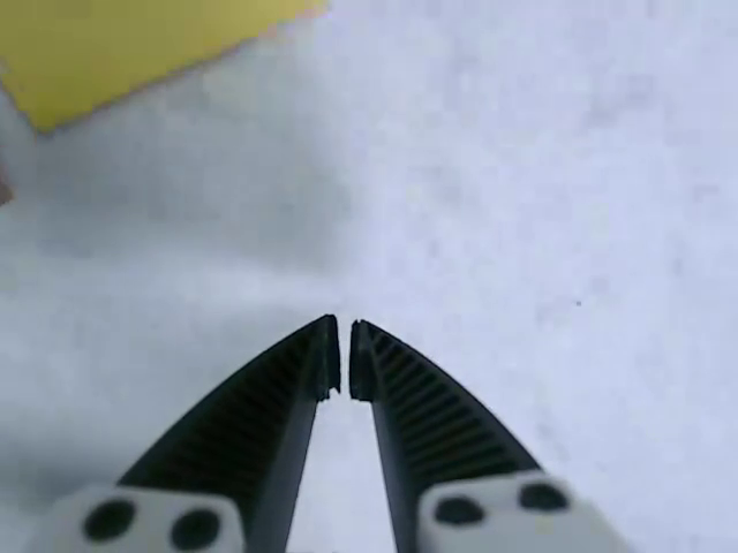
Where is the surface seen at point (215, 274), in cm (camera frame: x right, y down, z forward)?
(-4.7, -0.1, 14.5)

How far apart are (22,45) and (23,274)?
0.201ft

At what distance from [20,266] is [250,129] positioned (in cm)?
7.6

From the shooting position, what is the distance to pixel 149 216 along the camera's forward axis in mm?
137

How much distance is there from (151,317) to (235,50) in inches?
3.10

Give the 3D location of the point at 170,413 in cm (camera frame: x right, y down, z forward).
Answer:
(-6.8, 4.3, 16.6)

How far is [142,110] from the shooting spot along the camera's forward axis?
0.411 ft

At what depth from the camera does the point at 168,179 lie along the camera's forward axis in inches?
5.23

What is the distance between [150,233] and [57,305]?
38 mm

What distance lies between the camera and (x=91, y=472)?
0.582 ft

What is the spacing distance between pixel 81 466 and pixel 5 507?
0.126ft

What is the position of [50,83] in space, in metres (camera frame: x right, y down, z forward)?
(-0.076, -0.044, 0.119)

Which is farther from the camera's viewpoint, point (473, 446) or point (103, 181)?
point (103, 181)

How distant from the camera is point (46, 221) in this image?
13.8 cm

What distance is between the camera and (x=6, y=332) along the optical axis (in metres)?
0.150

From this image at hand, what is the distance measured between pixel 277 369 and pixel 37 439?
0.114 meters

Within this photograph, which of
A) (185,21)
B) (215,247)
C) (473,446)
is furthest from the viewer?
(215,247)

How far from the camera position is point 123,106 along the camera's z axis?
0.411 ft

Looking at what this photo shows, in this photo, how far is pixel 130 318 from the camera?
15.2cm

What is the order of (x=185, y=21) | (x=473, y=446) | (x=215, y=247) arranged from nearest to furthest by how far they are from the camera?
(x=473, y=446) → (x=185, y=21) → (x=215, y=247)

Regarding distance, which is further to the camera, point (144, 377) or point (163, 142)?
point (144, 377)

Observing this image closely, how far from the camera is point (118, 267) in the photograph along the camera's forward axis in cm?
14.4
